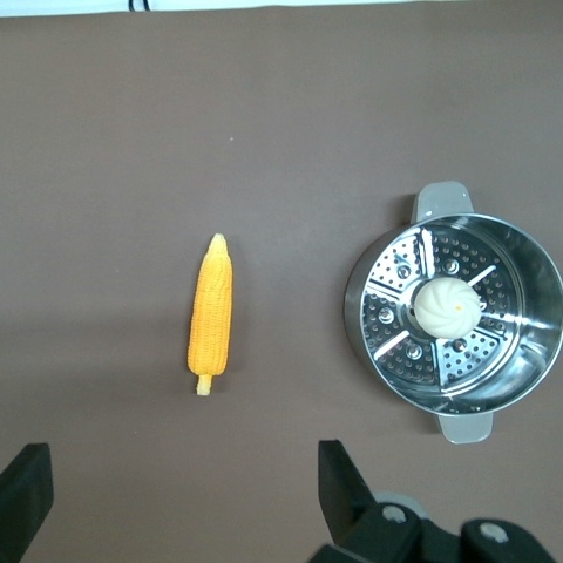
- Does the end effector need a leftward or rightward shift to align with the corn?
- right
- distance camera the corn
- 22.4 in
